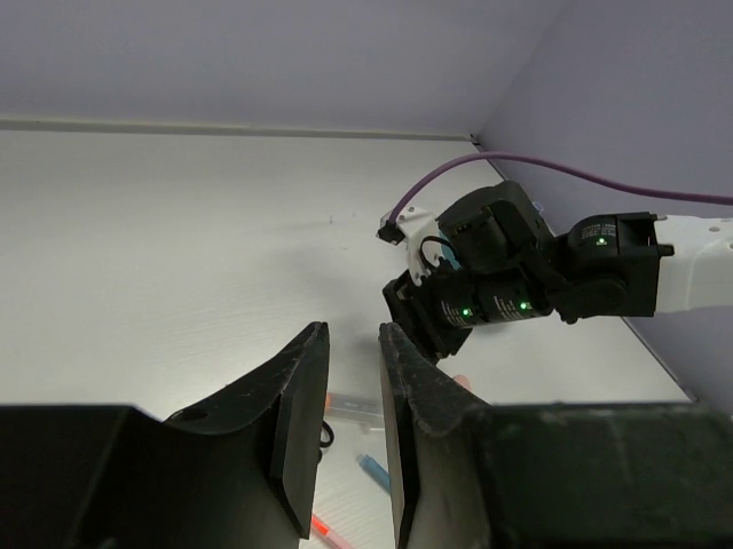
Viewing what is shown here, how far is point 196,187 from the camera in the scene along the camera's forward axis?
1.895 ft

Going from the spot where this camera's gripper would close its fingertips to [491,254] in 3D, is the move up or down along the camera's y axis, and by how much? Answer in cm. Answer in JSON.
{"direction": "up", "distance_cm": 3.8}

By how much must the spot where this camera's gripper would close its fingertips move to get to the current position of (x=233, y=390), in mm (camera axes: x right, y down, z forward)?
(-21, 6, -61)

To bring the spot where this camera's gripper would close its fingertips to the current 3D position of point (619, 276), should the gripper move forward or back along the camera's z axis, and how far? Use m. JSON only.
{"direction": "forward", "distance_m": 0.177}

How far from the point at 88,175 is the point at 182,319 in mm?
227

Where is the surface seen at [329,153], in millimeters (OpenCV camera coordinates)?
(-67, -211, 740)

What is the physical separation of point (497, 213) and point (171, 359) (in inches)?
12.77

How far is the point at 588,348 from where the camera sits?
2.252 feet

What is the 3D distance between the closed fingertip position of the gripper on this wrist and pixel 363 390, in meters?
0.35

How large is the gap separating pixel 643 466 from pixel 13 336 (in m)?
0.48

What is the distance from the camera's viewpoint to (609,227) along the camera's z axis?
345 mm

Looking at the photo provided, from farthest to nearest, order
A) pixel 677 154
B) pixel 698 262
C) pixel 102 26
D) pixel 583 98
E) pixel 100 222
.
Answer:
1. pixel 583 98
2. pixel 677 154
3. pixel 102 26
4. pixel 100 222
5. pixel 698 262

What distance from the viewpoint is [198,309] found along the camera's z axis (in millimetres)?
469

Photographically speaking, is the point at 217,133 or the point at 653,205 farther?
the point at 653,205

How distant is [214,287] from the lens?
0.49 m

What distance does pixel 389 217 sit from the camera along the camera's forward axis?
43.0 centimetres

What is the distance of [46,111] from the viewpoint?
1.872 feet

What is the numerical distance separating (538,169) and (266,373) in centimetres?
94.6

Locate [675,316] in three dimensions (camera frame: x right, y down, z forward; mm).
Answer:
(524, 60, 761)

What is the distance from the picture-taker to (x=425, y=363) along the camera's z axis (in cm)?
10.5

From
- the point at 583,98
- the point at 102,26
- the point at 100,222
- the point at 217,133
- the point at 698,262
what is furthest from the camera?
the point at 583,98

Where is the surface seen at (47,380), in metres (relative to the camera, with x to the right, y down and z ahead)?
(-0.271, 0.083, 0.372)

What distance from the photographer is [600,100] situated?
80.8 cm

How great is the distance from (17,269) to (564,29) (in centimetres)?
94.3

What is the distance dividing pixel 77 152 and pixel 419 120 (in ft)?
2.02

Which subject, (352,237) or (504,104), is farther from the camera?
(504,104)

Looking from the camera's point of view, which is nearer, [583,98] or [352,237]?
[352,237]
